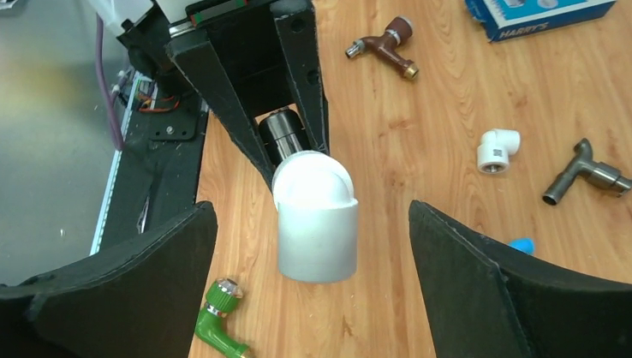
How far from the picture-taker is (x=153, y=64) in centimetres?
45.7

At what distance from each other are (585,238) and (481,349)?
47.4 cm

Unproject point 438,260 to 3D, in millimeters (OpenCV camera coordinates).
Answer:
(39, 26, 117)

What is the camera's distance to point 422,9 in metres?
0.606

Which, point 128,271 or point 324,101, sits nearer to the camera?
point 128,271

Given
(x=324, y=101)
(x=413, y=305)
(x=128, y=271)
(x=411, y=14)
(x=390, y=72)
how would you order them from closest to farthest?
(x=128, y=271) < (x=324, y=101) < (x=413, y=305) < (x=390, y=72) < (x=411, y=14)

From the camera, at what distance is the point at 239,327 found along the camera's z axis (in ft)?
1.445

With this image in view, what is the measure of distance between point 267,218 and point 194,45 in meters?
0.332

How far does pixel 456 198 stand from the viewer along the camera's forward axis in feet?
1.588

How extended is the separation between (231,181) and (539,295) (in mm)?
473

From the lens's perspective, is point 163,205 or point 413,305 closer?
point 413,305

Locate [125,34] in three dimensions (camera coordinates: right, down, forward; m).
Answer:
(-0.222, -0.168, 0.419)

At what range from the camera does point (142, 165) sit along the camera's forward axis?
0.520m

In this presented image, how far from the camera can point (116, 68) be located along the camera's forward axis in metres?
0.591

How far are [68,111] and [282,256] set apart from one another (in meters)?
0.575

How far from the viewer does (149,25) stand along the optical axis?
42.9 centimetres

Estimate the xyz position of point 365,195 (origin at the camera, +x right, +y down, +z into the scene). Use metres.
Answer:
(0.066, 0.022, 0.492)

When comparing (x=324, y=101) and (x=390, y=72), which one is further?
(x=390, y=72)

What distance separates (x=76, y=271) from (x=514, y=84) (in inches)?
23.68

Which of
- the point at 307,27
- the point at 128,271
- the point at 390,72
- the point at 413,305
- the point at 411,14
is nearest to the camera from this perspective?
the point at 128,271

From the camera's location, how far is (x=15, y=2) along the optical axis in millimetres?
660

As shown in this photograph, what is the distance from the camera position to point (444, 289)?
11.1cm

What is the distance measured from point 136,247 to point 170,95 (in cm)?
49.8
